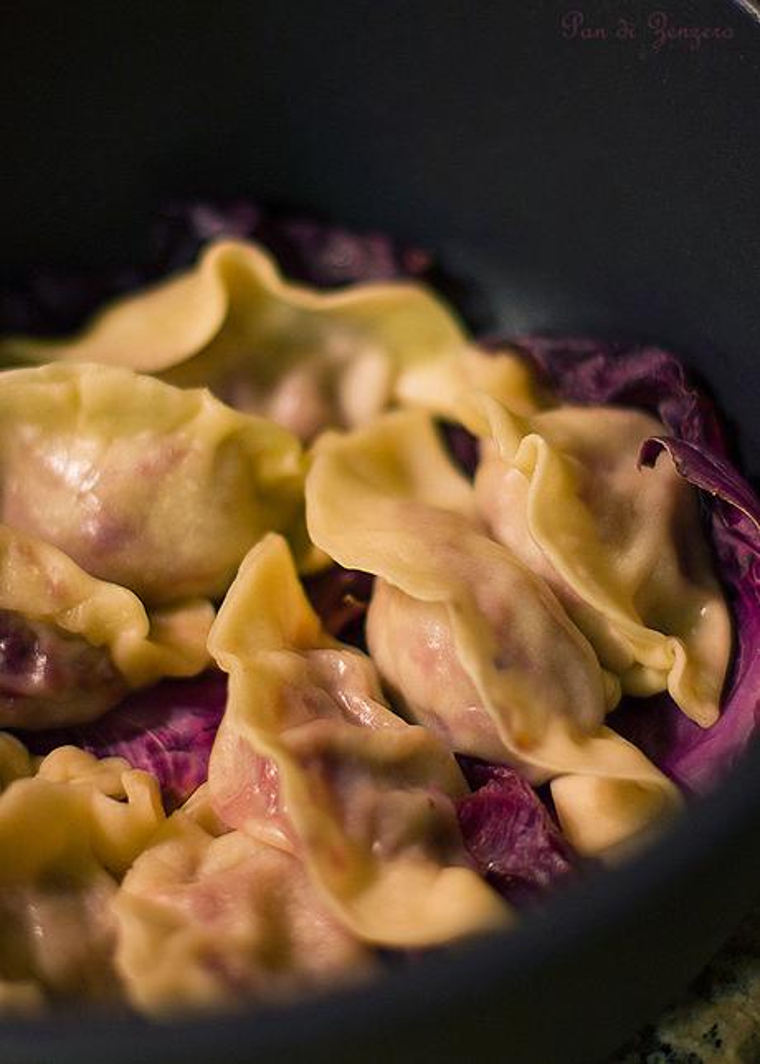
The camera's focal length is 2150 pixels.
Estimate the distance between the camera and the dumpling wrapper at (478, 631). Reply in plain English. Depth: 35.7 cm.
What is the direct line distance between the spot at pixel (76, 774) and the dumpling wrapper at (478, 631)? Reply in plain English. My estimate is 7.3 cm.
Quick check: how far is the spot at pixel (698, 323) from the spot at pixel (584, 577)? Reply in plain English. Straight line: 6.0 cm.
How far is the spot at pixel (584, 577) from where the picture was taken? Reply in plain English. Around 36.9 cm.
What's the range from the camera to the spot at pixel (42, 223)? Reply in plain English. Roughly 43.4 cm.
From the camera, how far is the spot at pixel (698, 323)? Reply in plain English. I'd say 39.8 cm.
